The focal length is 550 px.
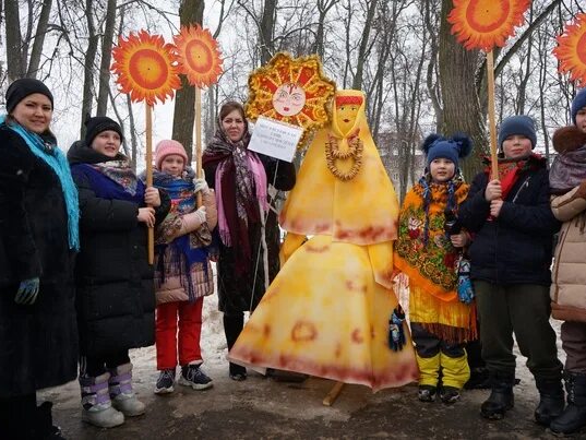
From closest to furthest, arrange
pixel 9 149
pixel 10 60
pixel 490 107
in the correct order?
pixel 9 149
pixel 490 107
pixel 10 60

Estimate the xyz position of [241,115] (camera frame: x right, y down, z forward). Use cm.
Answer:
(-39, -80, 420)

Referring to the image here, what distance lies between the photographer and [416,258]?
375 cm

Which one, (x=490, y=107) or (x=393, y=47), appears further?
(x=393, y=47)

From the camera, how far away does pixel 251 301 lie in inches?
166

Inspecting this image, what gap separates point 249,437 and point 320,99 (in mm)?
2282

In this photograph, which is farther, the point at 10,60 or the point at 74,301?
the point at 10,60

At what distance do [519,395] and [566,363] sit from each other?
0.71 m

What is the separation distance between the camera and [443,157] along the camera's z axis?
12.2 ft

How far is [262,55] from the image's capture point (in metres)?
12.7

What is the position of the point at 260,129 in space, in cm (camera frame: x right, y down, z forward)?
(-24, -66, 397)

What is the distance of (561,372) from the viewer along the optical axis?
3.38 m

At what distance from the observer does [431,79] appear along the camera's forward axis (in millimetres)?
16875

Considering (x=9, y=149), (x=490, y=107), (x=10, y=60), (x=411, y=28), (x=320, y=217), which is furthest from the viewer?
(x=411, y=28)

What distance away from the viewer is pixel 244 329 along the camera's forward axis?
397 cm

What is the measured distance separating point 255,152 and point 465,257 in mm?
1737

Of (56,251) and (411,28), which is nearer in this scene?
(56,251)

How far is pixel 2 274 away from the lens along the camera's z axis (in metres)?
2.72

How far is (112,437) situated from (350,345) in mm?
1563

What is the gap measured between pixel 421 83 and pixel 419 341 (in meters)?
19.6

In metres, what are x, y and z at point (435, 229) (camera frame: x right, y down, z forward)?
(0.97, 0.07, 3.71)

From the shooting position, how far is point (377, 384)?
3.66 m

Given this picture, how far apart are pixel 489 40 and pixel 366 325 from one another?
1.97 metres
